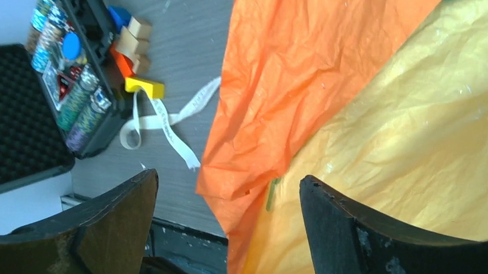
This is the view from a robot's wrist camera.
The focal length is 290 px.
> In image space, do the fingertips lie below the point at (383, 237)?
no
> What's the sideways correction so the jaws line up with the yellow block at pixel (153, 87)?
13.0 centimetres left
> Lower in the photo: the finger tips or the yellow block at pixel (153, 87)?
the finger tips
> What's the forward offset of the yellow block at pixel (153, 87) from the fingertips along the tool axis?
about 29.2 centimetres
